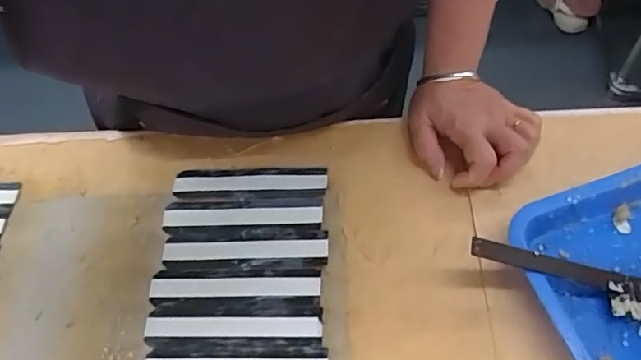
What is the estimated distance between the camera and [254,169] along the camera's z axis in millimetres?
498

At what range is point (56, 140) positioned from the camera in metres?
0.53

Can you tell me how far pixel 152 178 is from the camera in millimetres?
497

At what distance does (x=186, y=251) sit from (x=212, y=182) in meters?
0.07

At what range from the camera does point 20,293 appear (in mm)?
450

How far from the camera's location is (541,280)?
0.39 m

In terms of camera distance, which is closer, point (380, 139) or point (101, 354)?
point (101, 354)

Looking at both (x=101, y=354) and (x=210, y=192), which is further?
(x=210, y=192)

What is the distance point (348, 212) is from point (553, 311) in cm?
17.7

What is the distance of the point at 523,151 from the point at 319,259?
192 mm

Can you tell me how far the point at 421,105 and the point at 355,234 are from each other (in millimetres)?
132

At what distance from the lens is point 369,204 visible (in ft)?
1.53

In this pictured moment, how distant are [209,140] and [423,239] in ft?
0.73

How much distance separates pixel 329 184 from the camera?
0.48 m

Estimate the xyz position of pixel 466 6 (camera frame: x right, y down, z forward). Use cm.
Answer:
(12.6, -15.0, 46.0)

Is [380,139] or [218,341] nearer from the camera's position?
[218,341]

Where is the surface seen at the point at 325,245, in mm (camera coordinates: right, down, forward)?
(4, 55, 447)

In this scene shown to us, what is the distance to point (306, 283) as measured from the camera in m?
0.43

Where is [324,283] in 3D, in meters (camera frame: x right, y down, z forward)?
(0.003, 0.084, 0.433)

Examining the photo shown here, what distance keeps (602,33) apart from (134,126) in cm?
137.9

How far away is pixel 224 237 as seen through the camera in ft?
1.51
